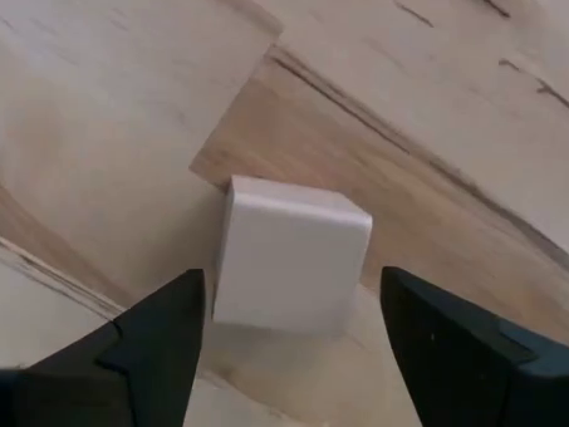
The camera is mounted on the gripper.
1. Please verify whether the lens is less than 45mm from pixel (x=81, y=226).
No.
2. Is pixel (x=170, y=241) in excess of 200mm from the lens?
No.
3. Say the depth of pixel (x=413, y=43).
107mm.
4. How far away from the viewer does pixel (x=446, y=211) sit?
120mm.
5. depth of pixel (x=325, y=62)
105mm.
6. What's the depth of pixel (x=309, y=300) in this frame?
93mm.
7. Quick check: how far is pixel (x=446, y=211) from pixel (x=81, y=226)?
102mm.
